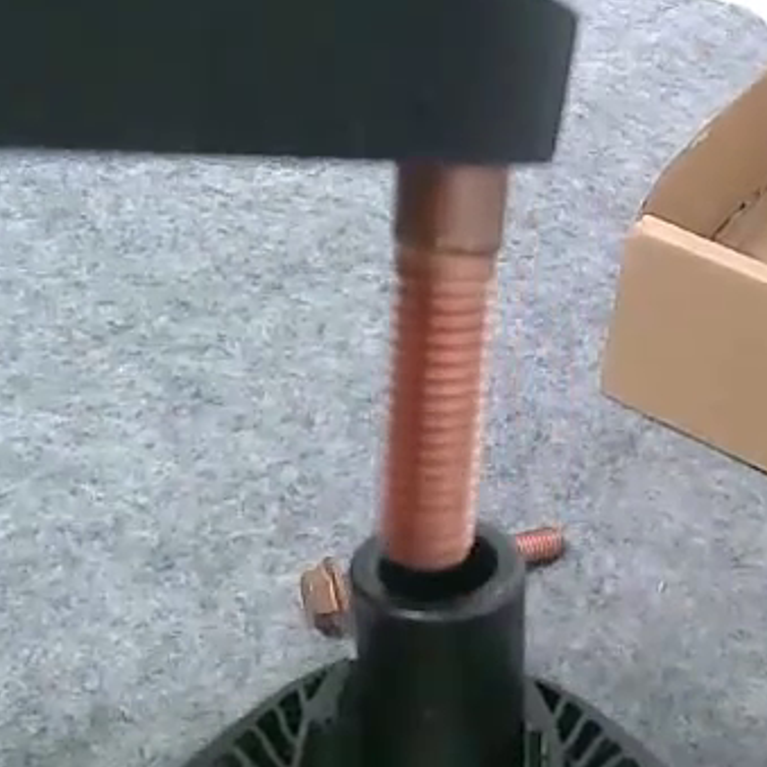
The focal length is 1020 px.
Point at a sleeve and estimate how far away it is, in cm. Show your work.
Position in the image: (433, 711)
Opposite edges: (348, 685), (524, 692)
Size in pixels = sqrt((524 - 348)^2 + (692 - 685)^2) = 176 px
True size ≈ 2.1 cm
Distance = focal length * true size / size in pixels = 1020 * 2.1 / 176 = 12.2 cm
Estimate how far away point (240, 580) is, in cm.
28.3
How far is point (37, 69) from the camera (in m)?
0.064
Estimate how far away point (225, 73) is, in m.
0.071
